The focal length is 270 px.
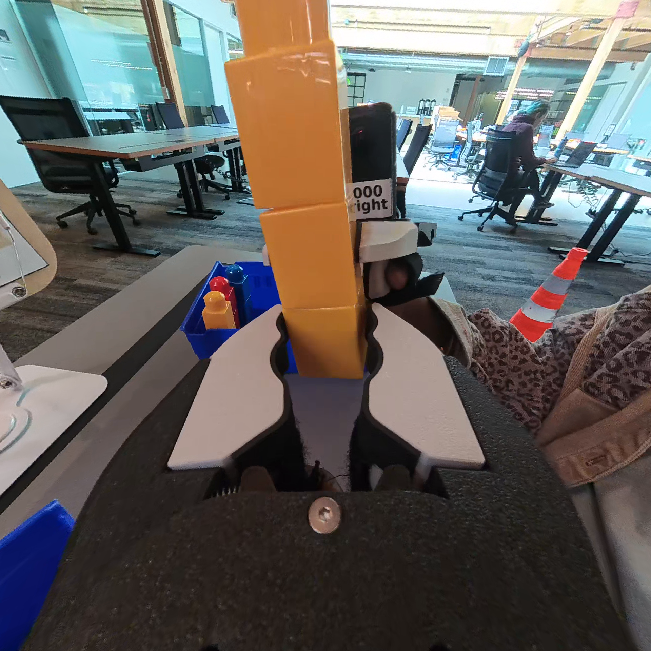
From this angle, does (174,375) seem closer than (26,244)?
No

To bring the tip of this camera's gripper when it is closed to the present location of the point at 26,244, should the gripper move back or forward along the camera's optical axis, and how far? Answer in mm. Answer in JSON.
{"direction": "forward", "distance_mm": 182}

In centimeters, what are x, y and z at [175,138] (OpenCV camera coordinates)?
(-137.2, -170.6, 249.1)

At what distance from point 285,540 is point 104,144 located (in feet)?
9.300

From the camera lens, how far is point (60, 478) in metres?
0.303

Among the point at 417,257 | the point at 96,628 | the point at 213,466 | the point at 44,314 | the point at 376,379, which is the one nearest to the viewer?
the point at 96,628

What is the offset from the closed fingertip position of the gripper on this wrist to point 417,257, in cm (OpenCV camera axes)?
(5.5, -3.2, 1.8)

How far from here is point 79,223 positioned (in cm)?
275.4

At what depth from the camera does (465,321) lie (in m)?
0.287

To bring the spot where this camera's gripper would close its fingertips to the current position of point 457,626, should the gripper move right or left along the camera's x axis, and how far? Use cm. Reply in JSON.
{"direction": "right", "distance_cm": 1.8}

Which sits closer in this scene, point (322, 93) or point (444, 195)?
point (322, 93)

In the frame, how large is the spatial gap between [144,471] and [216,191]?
15.268 ft

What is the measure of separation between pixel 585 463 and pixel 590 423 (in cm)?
4.1

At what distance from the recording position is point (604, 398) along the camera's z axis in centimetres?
27.4

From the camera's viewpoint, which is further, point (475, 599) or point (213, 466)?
point (213, 466)

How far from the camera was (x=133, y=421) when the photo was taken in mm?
362

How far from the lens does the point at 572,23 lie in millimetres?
4521

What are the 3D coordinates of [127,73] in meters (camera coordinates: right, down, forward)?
(-3.087, -3.928, 4.262)

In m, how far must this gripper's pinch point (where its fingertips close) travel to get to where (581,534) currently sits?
0.115

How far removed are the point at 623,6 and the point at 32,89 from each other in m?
8.359

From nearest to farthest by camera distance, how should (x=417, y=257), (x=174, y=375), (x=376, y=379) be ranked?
(x=376, y=379) < (x=417, y=257) < (x=174, y=375)

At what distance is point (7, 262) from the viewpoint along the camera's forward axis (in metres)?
0.308

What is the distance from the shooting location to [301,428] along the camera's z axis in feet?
1.208

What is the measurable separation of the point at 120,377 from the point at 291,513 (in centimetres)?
48.0

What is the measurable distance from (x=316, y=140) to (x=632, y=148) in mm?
6707

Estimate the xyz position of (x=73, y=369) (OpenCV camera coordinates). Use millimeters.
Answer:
(-394, 68, 426)

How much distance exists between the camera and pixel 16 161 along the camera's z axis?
358.3 cm
